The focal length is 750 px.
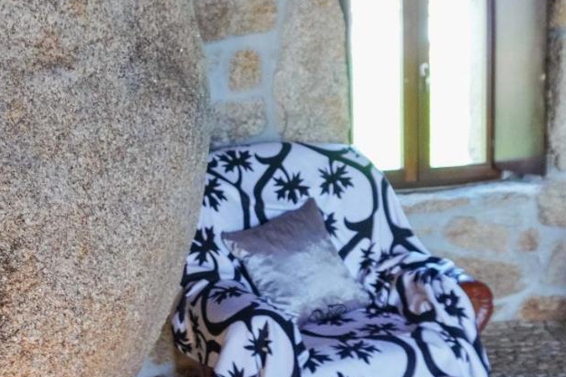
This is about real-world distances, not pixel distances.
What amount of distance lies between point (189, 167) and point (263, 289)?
1255mm

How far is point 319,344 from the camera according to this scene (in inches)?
81.5

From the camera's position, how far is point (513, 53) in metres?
3.27

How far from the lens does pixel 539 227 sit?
10.6 feet

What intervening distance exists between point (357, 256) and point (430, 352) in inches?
20.8

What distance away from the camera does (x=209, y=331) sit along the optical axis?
203 cm

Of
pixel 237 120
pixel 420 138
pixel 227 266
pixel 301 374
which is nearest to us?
pixel 301 374

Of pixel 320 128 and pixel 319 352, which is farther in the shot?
pixel 320 128

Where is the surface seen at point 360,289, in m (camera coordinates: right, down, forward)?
(0.24, 0.32, 2.42)

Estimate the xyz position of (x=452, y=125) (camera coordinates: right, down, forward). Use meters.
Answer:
(0.72, -0.27, 3.36)

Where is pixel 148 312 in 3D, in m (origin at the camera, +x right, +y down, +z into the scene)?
(-0.18, 0.17, 0.99)

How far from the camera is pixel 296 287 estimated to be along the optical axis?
2.27 m

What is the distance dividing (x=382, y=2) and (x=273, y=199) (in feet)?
3.51

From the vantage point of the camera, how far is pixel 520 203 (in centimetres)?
317

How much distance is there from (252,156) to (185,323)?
65 cm

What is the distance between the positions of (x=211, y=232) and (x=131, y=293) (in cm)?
146

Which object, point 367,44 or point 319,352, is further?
point 367,44

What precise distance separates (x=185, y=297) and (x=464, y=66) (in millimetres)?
1767

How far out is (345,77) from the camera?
2.89 meters

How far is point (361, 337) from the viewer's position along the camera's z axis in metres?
2.12

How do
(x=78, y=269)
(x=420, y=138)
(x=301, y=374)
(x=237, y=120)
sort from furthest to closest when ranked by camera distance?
1. (x=420, y=138)
2. (x=237, y=120)
3. (x=301, y=374)
4. (x=78, y=269)

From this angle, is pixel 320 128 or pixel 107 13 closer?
pixel 107 13

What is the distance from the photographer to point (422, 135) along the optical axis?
3238 mm
